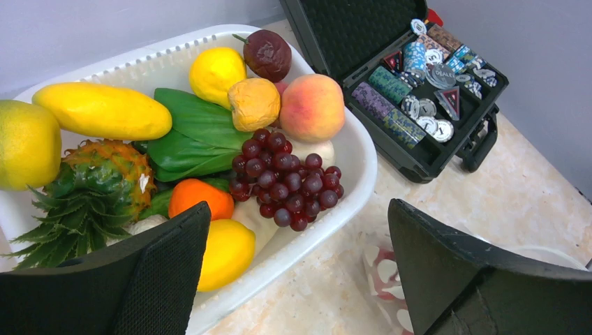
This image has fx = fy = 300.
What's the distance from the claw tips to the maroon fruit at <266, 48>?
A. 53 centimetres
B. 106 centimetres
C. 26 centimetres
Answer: C
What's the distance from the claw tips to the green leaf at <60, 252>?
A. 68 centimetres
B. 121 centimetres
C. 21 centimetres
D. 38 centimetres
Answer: C
